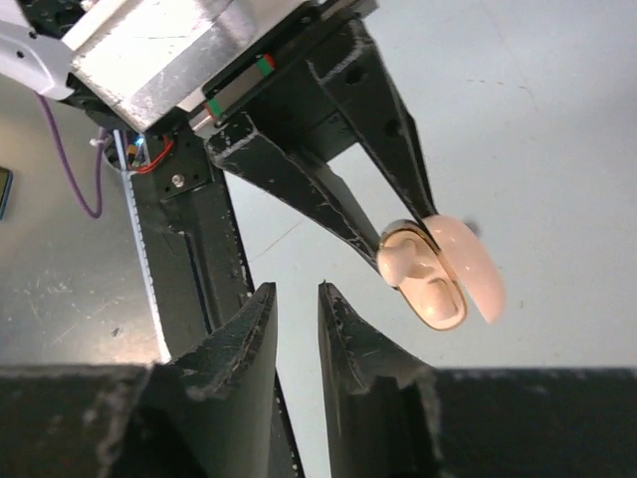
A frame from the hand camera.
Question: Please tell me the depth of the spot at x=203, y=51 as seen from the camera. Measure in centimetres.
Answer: roughly 9.8 centimetres

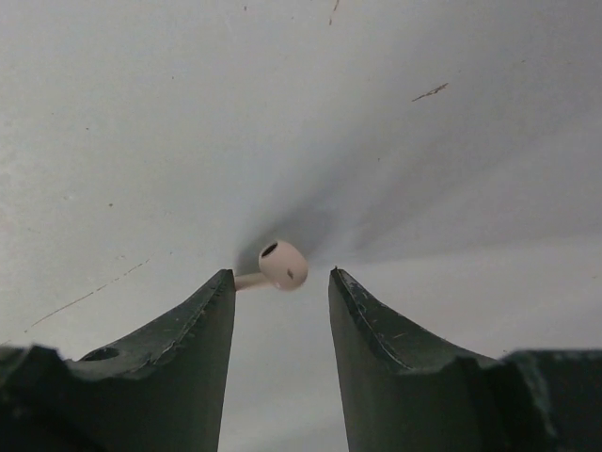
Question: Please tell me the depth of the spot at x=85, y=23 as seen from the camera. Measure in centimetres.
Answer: roughly 9.8 centimetres

